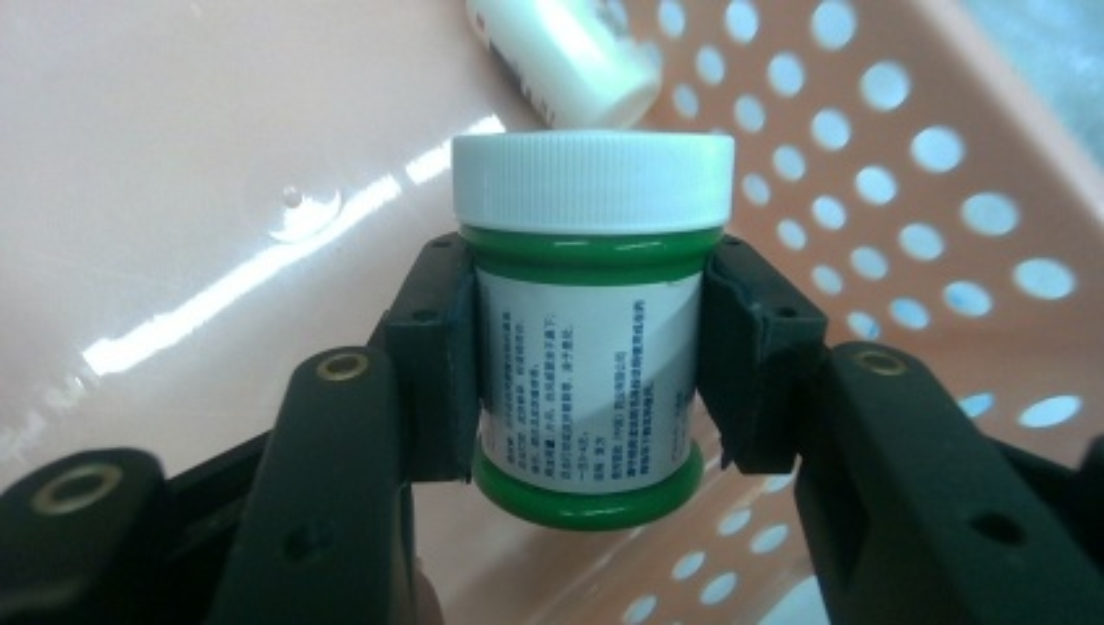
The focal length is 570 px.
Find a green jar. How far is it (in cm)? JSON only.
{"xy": [592, 209], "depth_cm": 8.1}
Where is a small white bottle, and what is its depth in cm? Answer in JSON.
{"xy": [581, 69], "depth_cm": 13.9}
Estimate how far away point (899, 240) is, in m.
0.121
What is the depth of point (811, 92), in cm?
11.6
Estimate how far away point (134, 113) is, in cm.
15.1
